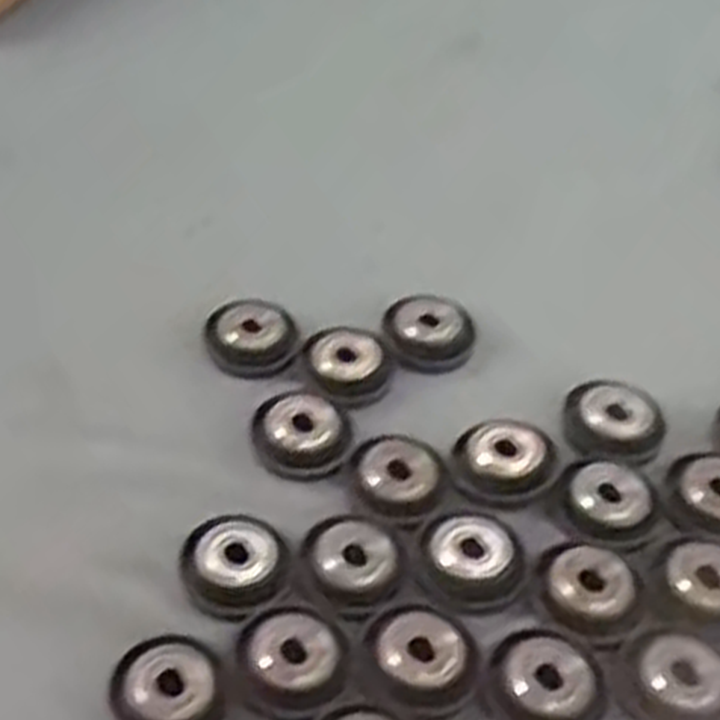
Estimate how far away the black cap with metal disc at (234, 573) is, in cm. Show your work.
Opposite edges: (180, 567), (288, 567)
True size: about 3.1 cm
Size in pixels = 288 - 180 = 108 px
Focal length: about 1190 px
Distance = focal length * true size / size in pixels = 1190 * 3.1 / 108 = 34.2 cm
